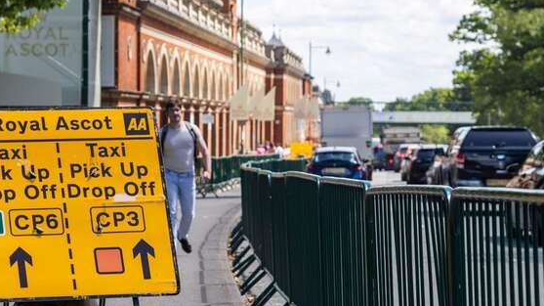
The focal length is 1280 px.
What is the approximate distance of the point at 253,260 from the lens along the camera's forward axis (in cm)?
1445

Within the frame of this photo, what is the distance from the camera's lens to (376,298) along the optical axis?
239 inches

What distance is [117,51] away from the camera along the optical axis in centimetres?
4755

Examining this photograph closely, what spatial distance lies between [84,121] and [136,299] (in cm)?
106

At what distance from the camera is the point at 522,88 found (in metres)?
60.8

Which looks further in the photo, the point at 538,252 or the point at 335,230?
the point at 335,230

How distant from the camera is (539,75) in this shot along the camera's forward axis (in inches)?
2389

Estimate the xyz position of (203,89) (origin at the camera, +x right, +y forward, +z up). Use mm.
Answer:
(-3751, 70052, 3483)

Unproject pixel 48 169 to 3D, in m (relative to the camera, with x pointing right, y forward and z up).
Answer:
(-1.25, 7.12, -0.09)

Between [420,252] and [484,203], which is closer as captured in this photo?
[484,203]

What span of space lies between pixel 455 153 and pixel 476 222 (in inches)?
880

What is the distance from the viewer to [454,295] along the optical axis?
469 cm

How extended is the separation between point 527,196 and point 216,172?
124 feet

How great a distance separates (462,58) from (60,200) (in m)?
59.6

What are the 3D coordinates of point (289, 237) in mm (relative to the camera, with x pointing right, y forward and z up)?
(131, 9493, -625)

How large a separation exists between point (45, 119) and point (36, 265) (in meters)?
0.84

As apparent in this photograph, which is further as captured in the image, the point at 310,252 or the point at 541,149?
the point at 541,149

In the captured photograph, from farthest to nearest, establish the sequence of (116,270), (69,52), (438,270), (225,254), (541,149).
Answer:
(69,52)
(541,149)
(225,254)
(116,270)
(438,270)

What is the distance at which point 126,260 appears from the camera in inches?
273

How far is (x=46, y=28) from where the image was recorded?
107ft

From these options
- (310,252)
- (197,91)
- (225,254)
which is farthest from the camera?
(197,91)

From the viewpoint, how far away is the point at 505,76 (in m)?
60.8

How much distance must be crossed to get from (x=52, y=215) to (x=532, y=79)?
55.3 meters
